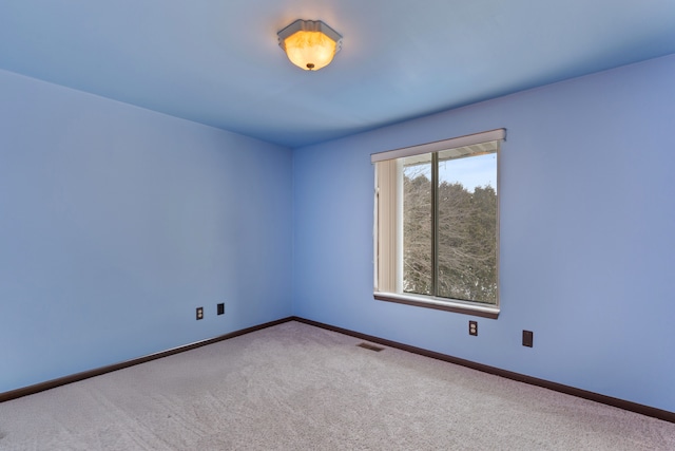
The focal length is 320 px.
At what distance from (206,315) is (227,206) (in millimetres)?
1148

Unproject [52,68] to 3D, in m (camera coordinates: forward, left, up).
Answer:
(2.14, 1.88, 1.03)

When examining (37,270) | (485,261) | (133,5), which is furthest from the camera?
(485,261)

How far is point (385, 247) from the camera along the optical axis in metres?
3.55

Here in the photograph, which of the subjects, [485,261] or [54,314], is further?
[485,261]

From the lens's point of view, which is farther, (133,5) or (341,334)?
(341,334)

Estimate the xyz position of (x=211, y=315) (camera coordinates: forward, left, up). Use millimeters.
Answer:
(3359, 1303, -927)

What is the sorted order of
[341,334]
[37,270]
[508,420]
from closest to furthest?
[508,420]
[37,270]
[341,334]

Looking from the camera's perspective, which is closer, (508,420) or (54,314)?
(508,420)

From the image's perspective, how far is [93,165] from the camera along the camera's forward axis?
2.58 m

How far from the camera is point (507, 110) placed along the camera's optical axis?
2.57m

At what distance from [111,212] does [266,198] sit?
1.61m

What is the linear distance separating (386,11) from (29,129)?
2.55 m

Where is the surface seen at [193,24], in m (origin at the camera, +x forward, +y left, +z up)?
(1.66, 0.73, 1.02)

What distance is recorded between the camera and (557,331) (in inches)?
92.1

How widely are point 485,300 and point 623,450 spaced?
1.34 metres

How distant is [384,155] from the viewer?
10.9 ft

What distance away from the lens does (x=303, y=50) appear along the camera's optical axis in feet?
5.52

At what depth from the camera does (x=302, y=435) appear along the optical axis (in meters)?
1.82

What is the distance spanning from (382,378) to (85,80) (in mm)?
3090

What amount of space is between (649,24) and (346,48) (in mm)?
1564

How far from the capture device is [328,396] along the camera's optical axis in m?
2.24

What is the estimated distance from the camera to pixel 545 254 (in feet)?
7.88
